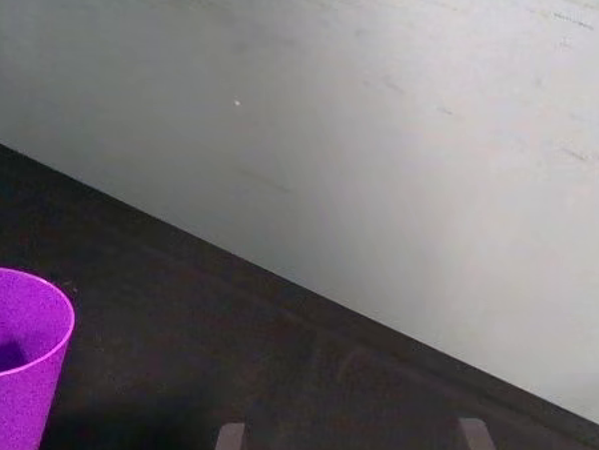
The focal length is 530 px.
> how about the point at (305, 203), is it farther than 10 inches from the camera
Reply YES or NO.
YES.
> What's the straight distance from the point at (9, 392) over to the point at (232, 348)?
7.3 inches.
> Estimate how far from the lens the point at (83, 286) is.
14.5 inches.
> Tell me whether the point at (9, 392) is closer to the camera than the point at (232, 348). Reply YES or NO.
YES.
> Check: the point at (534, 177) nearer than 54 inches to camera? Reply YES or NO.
YES.
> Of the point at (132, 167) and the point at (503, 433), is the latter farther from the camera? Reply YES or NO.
NO.
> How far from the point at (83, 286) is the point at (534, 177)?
20.0 inches.
